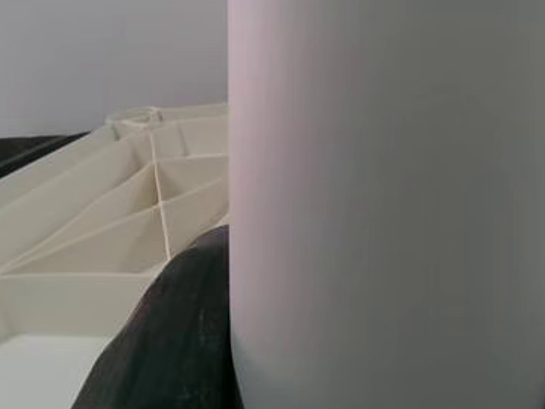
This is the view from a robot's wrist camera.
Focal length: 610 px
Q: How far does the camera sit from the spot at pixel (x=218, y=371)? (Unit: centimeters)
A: 6.0 centimeters
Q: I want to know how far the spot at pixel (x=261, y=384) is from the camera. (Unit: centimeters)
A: 6.1 centimeters
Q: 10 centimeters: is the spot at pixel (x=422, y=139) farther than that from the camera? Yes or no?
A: No
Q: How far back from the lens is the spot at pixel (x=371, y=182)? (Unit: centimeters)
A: 5.4 centimeters
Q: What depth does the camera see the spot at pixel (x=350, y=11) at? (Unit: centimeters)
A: 5.3 centimeters
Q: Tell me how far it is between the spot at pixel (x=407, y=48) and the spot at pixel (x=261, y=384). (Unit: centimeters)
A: 3.6 centimeters
